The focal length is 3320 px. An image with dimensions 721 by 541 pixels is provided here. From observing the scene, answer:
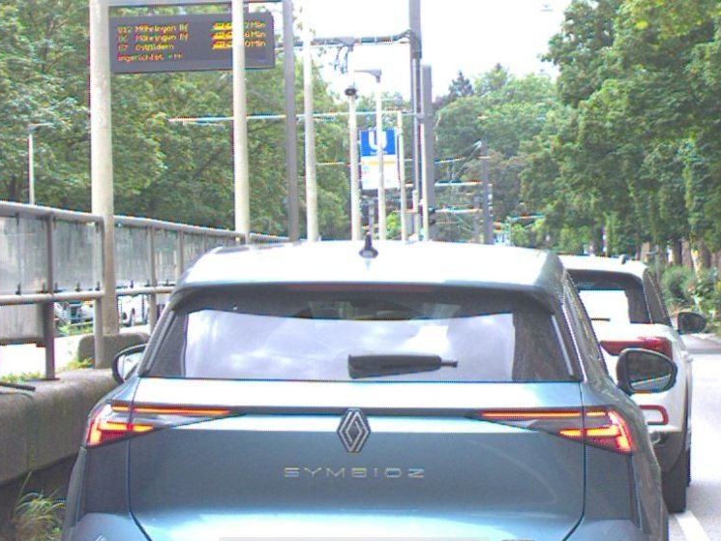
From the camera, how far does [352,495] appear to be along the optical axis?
858cm

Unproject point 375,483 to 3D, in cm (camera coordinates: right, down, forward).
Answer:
(4, 55, 854)

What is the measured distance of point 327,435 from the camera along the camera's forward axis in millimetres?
8550

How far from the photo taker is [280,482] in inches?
338

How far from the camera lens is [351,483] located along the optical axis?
8587mm

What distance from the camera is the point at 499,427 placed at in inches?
339

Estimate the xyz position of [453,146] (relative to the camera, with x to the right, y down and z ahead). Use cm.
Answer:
(222, -293, 7921)

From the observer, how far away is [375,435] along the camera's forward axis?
8.52 meters

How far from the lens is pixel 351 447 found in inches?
333

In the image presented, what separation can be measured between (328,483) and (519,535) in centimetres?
51

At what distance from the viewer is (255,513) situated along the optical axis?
860cm

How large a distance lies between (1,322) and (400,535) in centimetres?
642

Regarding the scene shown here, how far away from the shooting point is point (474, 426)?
8539 mm

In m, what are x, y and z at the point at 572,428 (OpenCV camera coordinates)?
(0.55, 0.41, 8.65)
